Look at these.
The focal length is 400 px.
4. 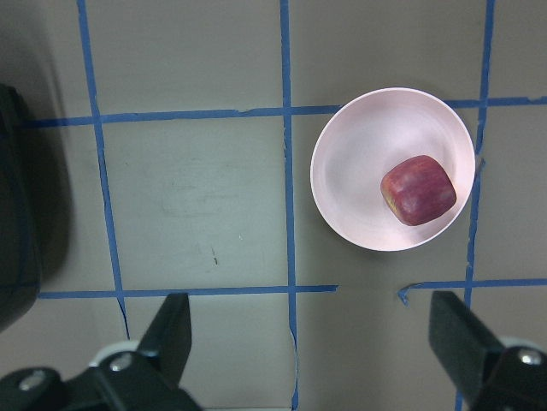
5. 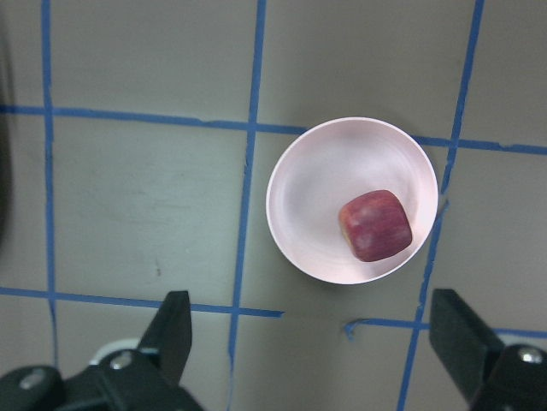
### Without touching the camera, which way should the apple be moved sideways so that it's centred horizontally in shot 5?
Left.

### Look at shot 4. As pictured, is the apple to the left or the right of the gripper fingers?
Right.

